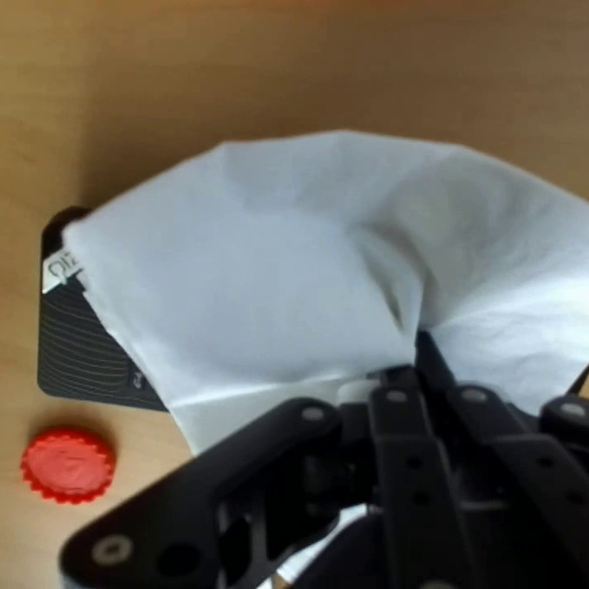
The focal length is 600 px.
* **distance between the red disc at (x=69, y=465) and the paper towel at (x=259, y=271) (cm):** 11.2
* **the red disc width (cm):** 3.2
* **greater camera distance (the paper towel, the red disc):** red disc
